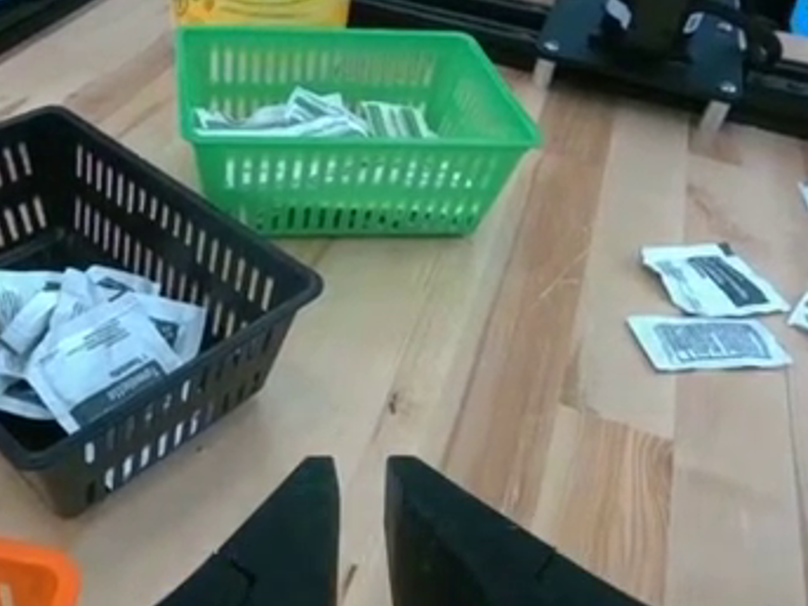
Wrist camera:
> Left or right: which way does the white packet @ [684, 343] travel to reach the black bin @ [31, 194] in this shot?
left
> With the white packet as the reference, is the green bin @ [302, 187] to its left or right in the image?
left
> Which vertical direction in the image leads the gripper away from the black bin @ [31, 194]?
down
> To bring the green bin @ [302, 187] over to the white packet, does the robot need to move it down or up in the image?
down
